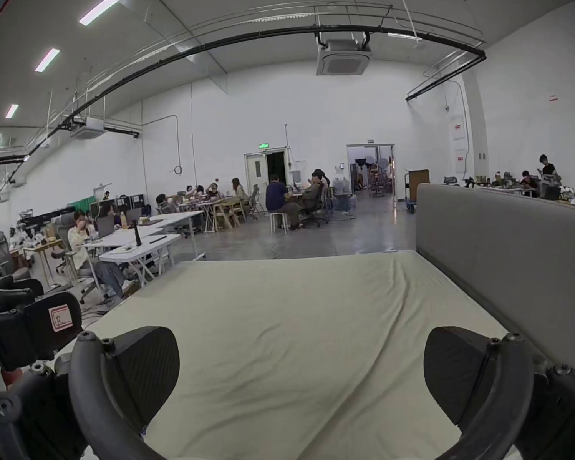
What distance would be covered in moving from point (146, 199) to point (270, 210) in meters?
6.492

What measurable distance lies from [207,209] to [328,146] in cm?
421.0

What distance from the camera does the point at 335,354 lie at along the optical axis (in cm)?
68.1

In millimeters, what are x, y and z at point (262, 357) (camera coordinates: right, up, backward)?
(-97, -462, -707)

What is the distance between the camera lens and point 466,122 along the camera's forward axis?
4931 mm

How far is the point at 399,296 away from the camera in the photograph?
95.0 cm

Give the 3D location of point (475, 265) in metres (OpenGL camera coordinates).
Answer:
(0.877, -0.176, -0.762)

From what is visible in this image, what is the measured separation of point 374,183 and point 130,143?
9.916 metres

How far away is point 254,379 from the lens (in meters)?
0.608

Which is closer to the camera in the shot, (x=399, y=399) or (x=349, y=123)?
(x=399, y=399)

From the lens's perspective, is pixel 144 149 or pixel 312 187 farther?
pixel 144 149

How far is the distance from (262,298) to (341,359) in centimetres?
57.9

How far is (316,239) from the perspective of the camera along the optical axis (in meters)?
3.939

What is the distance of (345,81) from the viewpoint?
597.7 cm

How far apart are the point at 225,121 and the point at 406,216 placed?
6.374 m

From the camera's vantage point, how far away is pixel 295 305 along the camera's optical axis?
3.389ft

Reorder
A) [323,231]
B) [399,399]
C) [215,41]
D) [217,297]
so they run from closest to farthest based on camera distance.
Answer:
[399,399]
[217,297]
[215,41]
[323,231]

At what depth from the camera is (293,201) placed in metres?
4.541

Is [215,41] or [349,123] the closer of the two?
[215,41]

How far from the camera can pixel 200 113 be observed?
6690 millimetres

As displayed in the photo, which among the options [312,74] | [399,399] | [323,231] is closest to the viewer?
[399,399]

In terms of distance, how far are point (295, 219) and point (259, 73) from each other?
545.2 centimetres

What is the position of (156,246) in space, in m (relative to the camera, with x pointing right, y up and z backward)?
(-0.968, -0.127, -1.428)
